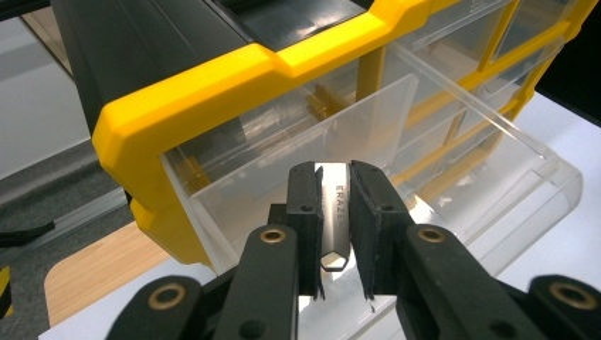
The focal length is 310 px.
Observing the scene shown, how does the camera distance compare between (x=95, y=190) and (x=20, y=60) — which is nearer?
(x=20, y=60)

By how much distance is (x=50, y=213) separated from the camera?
1.177 metres

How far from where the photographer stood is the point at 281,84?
0.123 m

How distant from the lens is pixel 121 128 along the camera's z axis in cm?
9.9

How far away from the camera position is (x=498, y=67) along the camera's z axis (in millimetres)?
260

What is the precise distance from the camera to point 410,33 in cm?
15.4

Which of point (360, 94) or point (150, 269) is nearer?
point (360, 94)

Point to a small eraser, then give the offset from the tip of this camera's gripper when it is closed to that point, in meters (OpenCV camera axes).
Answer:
(336,213), offset (0.001, 0.006, -0.017)

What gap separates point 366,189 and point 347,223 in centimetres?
1.4

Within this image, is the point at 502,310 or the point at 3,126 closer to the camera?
the point at 502,310

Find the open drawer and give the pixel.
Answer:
(397, 170)

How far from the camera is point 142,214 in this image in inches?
5.21

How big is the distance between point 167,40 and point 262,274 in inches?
4.29

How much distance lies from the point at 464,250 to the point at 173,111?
0.095m

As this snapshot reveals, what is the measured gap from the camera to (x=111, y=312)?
1.204ft

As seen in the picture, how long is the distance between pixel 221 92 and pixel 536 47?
0.307 m

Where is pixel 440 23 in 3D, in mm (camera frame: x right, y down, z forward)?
(73, -77, 161)

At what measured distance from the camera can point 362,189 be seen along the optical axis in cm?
9.1

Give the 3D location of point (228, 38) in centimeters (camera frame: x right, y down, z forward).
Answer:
(-2.9, -5.3, 12.3)
